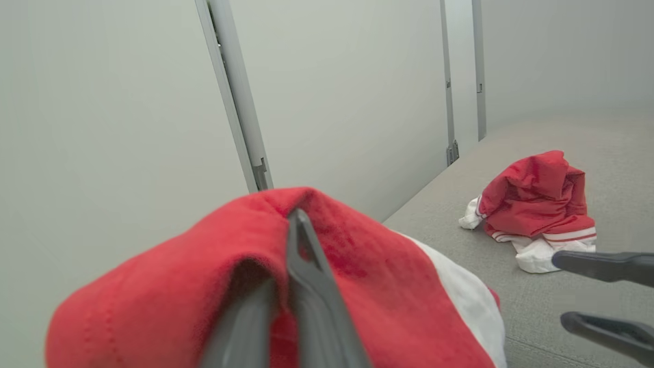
camera range to the seat seen at (639, 167): 656 mm
the point at (30, 230) depth value: 428 mm
Euclidean distance the point at (30, 230) to the seat seen at (639, 167): 1035 mm
the point at (185, 26) range from camera: 601 mm
measured depth of the point at (432, 269): 129 mm
larger camera distance the point at (557, 211) or the point at (558, 303): The point at (557, 211)
farther from lens, the point at (35, 344) or the point at (416, 102): The point at (416, 102)
the point at (432, 269) ↔ the point at (416, 102) distance: 1311 mm
